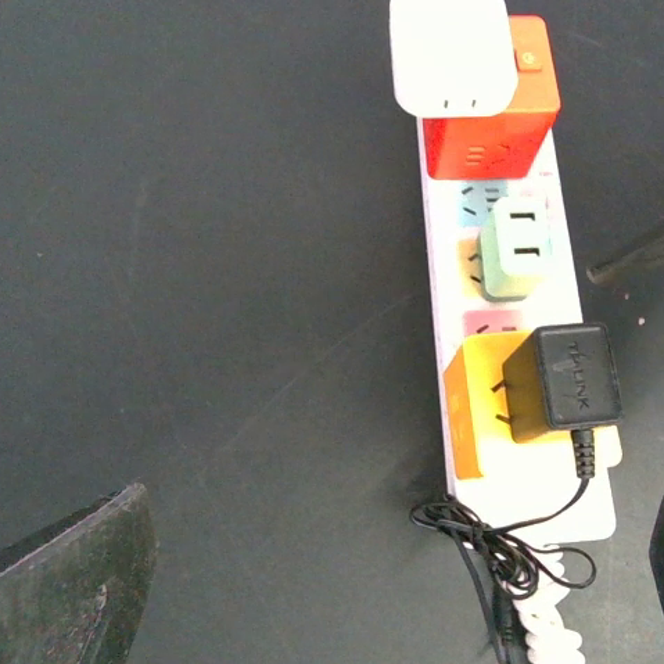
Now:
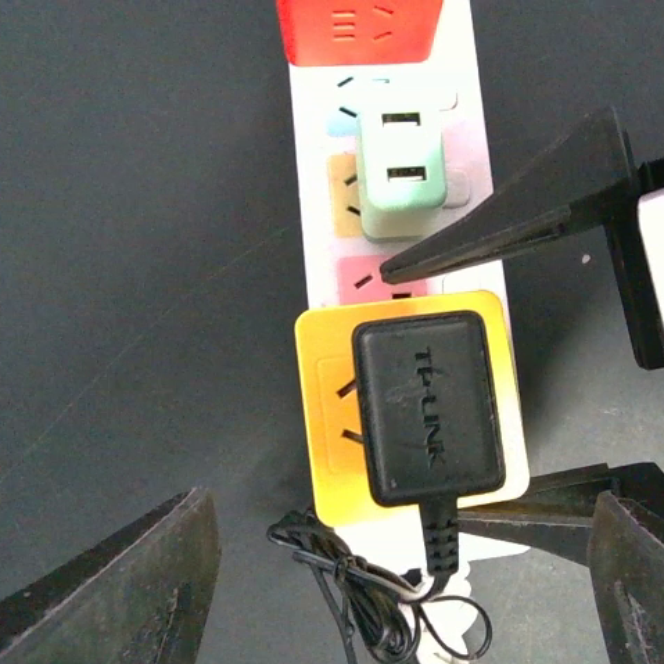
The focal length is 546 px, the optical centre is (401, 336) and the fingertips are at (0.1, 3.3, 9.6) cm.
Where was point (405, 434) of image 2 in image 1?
[566, 390]
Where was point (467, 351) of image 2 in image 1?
[599, 344]
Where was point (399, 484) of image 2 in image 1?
[564, 417]
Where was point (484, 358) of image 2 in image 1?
[608, 349]
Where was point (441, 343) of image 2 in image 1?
[584, 339]
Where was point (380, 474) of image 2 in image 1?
[553, 410]
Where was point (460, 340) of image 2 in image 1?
[595, 337]
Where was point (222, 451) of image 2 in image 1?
[367, 457]
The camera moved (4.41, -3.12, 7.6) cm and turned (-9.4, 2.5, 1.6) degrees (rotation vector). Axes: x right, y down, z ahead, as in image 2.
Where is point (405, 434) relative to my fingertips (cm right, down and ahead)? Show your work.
Match in image 1: (566, 390)
Lens distortion: small
With the camera's turn undone = (566, 390) rotated by (9.4, -2.5, -1.6) degrees = (540, 296)
Parallax in y = 296 - 434 = -138 px
Pixels from centre = 296 - 336 = -40 px
Depth = (focal length * move down - pixels from centre * move ahead) / parallax = (546 * (-3.12) - (-40) * 7.6) / (-138) = (-1703.52 - (-304)) / (-138) = -1399.52 / (-138) = 10.1 cm
Right of the camera = (x - centre x) * depth / focal length = (405 - 401) * 10.1 / 546 = 0.1 cm
Down from the camera = (y - centre y) * depth / focal length = (434 - 336) * 10.1 / 546 = 1.8 cm
From the fingertips = (right, down, depth) - fingertips = (0.1, 1.8, 10.1) - (0.1, 3.3, 9.6) = (0.0, -1.5, 0.5) cm
Between the fingers? maybe
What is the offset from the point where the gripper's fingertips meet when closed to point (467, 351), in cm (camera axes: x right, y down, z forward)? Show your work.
Match in image 1: (599, 344)
Lens distortion: small
With the camera's turn undone = (599, 344) rotated by (9.4, -2.5, -1.6) degrees = (573, 249)
Parallax in x = 573 - 467 = 106 px
Pixels from centre = 573 - 401 = 172 px
Depth = (focal length * move right - pixels from centre * move ahead) / parallax = (546 * 4.41 - 172 * 7.6) / 106 = (2407.86 - 1307.2) / 106 = 1100.66 / 106 = 10.4 cm
Right of the camera = (x - centre x) * depth / focal length = (467 - 401) * 10.4 / 546 = 1.3 cm
Down from the camera = (y - centre y) * depth / focal length = (351 - 336) * 10.4 / 546 = 0.3 cm
From the fingertips = (right, down, depth) - fingertips = (1.3, 0.3, 10.4) - (0.1, 3.3, 9.6) = (1.2, -3.0, 0.8) cm
Between the fingers? no
